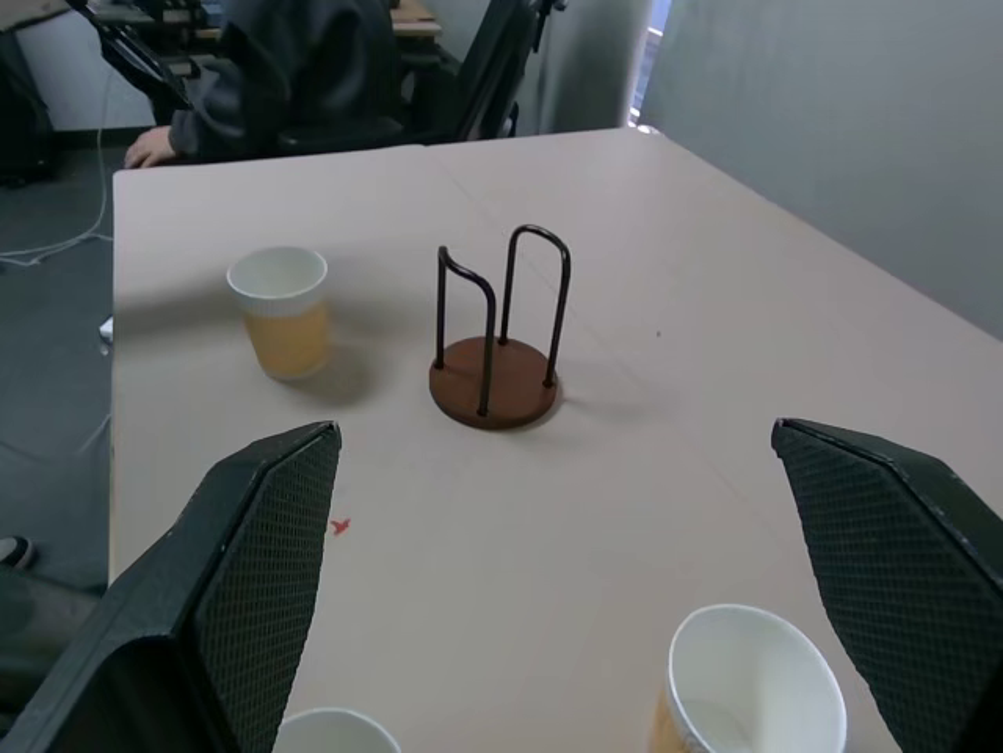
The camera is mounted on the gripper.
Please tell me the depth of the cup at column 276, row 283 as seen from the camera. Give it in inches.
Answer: 18.9 inches, roughly.
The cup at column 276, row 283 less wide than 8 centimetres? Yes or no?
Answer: yes
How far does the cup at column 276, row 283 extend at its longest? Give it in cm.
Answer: My estimate is 10.1 centimetres.
